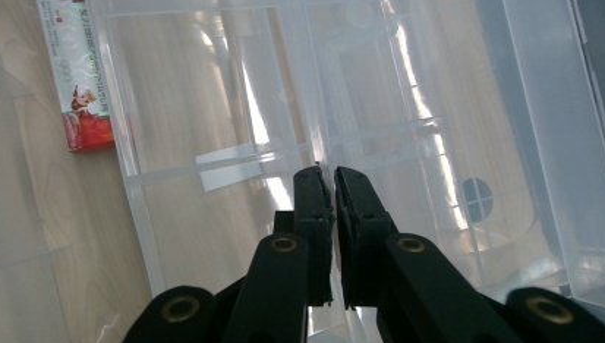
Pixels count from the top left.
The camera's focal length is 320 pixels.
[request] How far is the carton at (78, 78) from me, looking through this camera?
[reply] The depth is 24.8cm.
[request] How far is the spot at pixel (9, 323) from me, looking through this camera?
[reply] The depth is 22.4cm.
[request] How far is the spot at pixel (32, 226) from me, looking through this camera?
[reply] The depth is 23.3cm.
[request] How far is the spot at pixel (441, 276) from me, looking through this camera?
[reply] The depth is 6.2cm.
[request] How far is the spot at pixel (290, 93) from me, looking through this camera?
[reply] The depth is 30.4cm.
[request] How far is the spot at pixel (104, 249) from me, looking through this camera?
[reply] The depth is 24.5cm.
